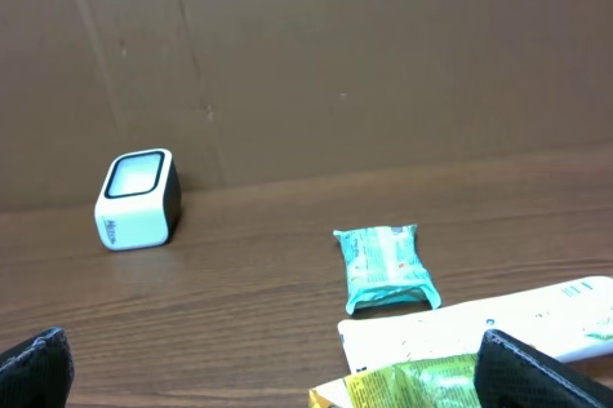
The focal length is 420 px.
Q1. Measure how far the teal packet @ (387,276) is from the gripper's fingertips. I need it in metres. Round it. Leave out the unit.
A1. 0.28

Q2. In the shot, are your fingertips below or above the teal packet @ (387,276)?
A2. below

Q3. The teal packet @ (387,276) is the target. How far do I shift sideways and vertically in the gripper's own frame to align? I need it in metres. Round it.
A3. right: 0.10 and down: 0.14

